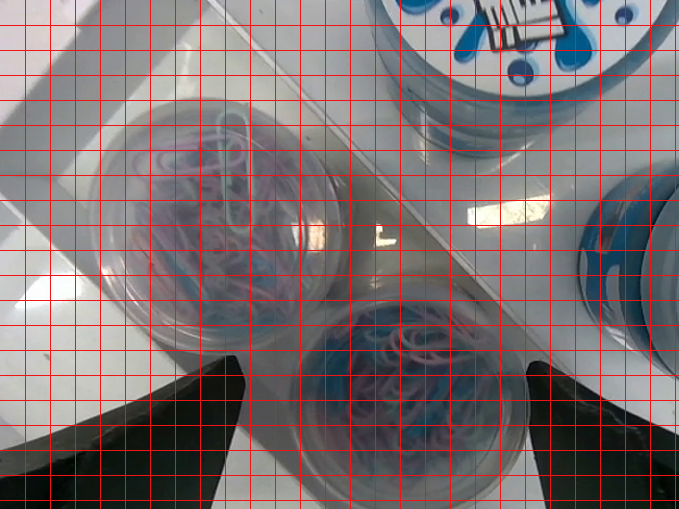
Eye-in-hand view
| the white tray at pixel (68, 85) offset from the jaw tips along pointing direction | 6.0 cm. |
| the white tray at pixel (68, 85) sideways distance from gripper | Left by 8.9 cm. |
